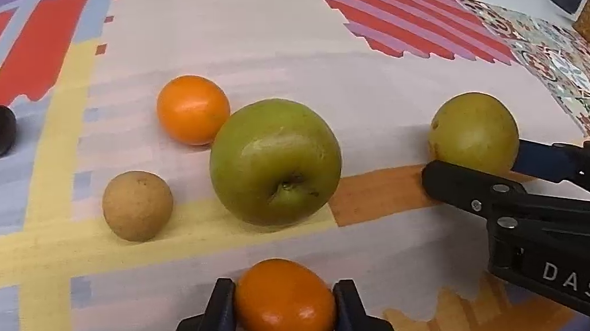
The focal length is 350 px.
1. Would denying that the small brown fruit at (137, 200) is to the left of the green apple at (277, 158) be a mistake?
yes
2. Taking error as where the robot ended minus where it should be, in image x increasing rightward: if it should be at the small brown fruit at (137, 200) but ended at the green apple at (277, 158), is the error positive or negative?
positive
